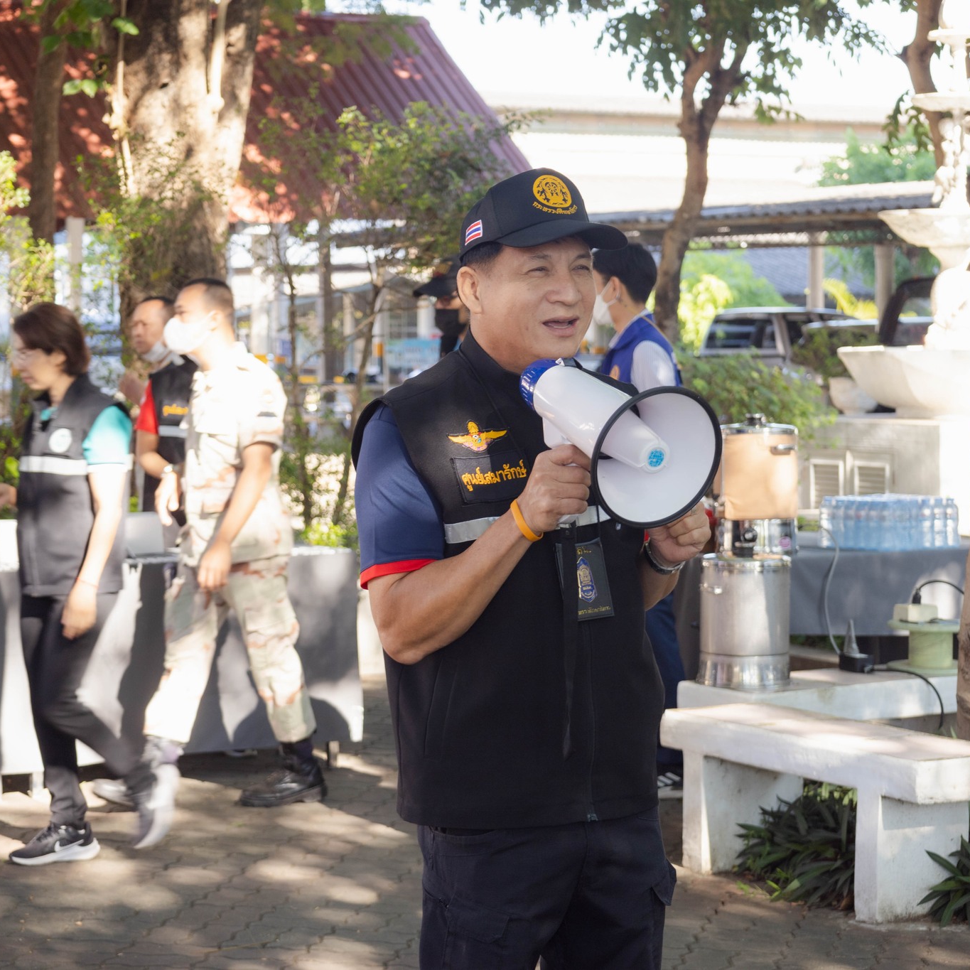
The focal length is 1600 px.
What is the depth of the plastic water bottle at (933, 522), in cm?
725.8
